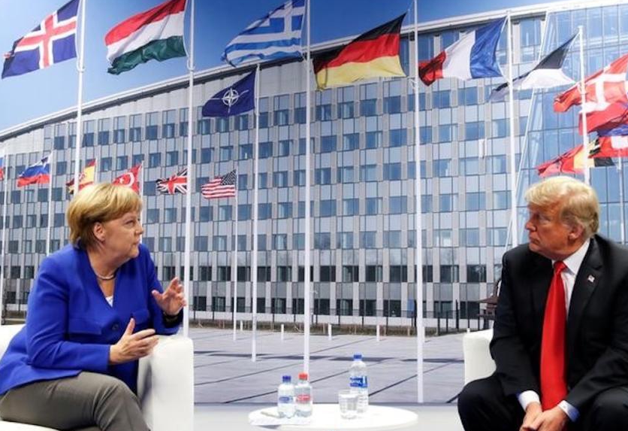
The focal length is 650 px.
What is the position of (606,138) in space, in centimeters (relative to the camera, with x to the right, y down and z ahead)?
(160, -42, 356)

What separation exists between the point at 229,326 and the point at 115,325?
5.34ft

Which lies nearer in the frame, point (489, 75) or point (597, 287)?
point (597, 287)

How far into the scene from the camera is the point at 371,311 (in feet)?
11.9

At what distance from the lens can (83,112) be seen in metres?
3.91

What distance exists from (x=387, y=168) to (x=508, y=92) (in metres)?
0.79

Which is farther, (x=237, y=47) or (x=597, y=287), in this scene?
(x=237, y=47)

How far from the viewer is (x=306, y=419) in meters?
2.23

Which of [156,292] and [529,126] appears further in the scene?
[529,126]

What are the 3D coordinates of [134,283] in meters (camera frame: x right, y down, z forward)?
(-0.62, 0.23, 2.25)

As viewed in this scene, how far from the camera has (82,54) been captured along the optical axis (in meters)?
3.99

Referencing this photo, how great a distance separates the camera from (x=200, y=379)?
3660 mm

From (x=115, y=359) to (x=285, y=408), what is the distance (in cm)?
63

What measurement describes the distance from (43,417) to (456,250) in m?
2.28

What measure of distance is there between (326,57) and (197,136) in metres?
0.89

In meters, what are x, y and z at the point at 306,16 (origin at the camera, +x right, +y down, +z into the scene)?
(-0.05, -1.14, 3.79)

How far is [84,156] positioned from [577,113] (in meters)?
2.85

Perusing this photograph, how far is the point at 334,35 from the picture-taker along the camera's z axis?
12.5ft

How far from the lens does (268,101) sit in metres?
3.96

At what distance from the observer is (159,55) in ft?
12.7

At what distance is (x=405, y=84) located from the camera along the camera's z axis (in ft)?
12.5
